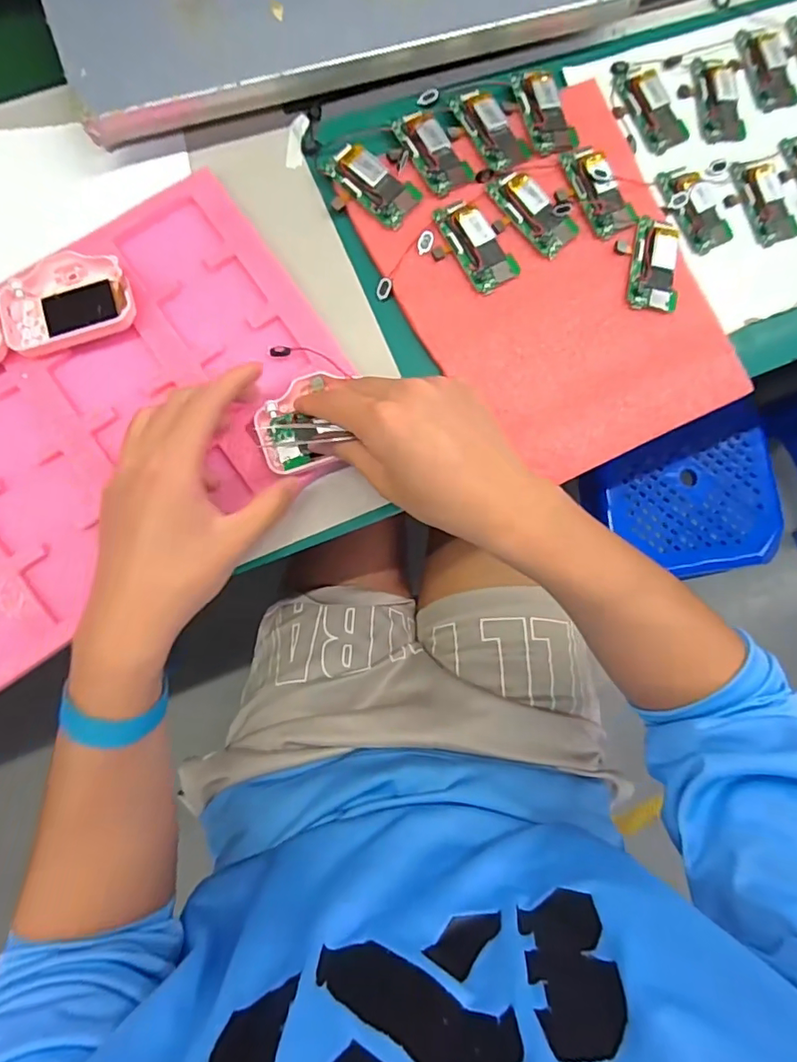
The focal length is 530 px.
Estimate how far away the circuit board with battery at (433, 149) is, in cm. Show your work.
Endpoints: (408, 115), (457, 188)
True size: about 6.7 cm
Apparent size = sqrt((457 - 408)^2 + (188 - 115)^2) = 88 px
Distance = focal length * true size / apparent size = 530 * 6.7 / 88 = 40.4 cm
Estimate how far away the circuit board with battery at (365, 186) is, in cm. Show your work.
Endpoints: (331, 156), (406, 216)
True size: about 7.1 cm
Apparent size = sqrt((406 - 331)^2 + (216 - 156)^2) = 96 px
Distance = focal length * true size / apparent size = 530 * 7.1 / 96 = 39.2 cm
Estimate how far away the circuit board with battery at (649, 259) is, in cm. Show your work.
Endpoints: (660, 221), (650, 310)
True size: about 6.8 cm
Apparent size = sqrt((660 - 650)^2 + (310 - 221)^2) = 90 px
Distance = focal length * true size / apparent size = 530 * 6.8 / 90 = 40.0 cm
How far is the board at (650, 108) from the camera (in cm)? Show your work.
Endpoints: (619, 61), (666, 151)
True size: about 8.2 cm
Apparent size = sqrt((666 - 619)^2 + (151 - 61)^2) = 102 px
Distance = focal length * true size / apparent size = 530 * 8.2 / 102 = 42.6 cm
